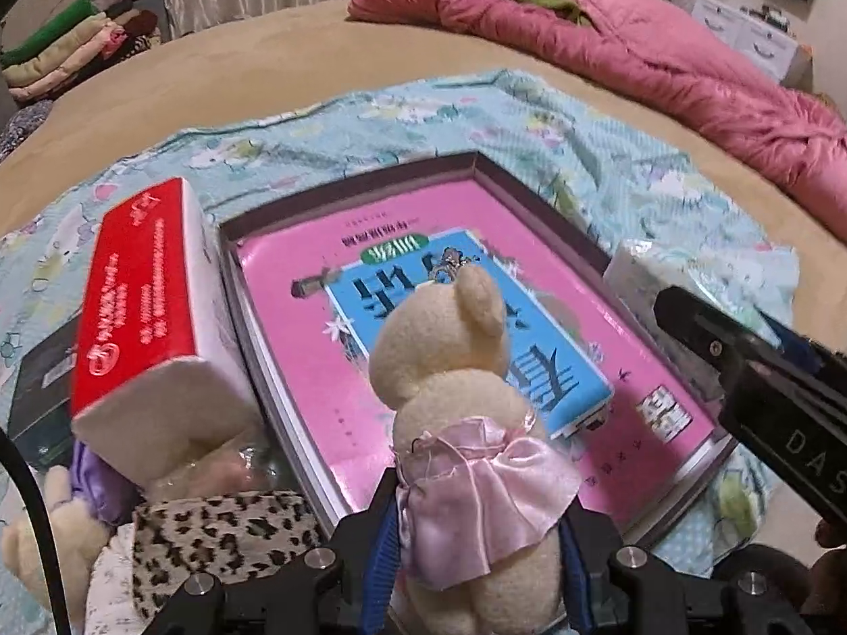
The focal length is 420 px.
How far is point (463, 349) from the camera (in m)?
0.108
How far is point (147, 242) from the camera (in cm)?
15.8
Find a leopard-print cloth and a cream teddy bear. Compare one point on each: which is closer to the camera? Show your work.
Leopard-print cloth: at (239, 538), depth ≈ 12.1 cm
Cream teddy bear: at (483, 495), depth ≈ 9.3 cm
Depths: 9.3 < 12.1
Closer to the camera: cream teddy bear
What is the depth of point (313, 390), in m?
0.211
